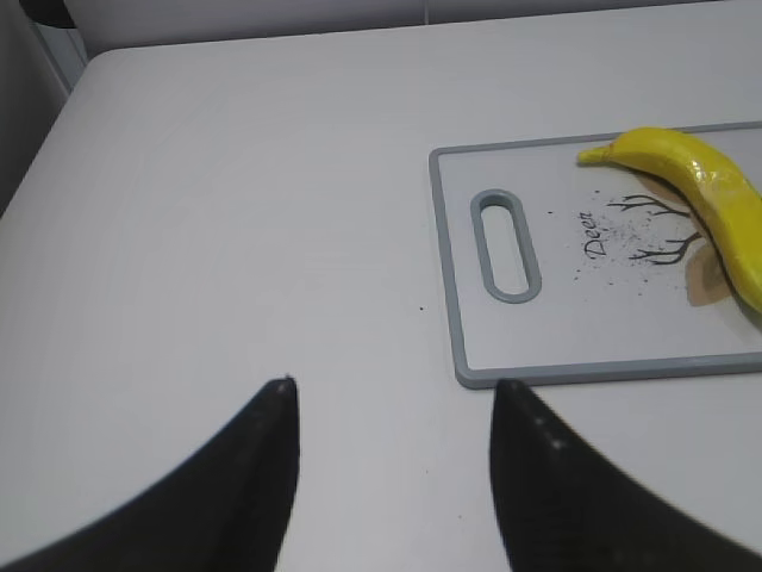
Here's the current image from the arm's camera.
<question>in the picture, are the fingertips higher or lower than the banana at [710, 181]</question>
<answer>Lower</answer>
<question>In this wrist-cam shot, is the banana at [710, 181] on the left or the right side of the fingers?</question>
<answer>Right</answer>
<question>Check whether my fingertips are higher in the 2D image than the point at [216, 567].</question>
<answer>Yes</answer>
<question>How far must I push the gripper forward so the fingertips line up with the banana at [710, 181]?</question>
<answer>31 cm</answer>
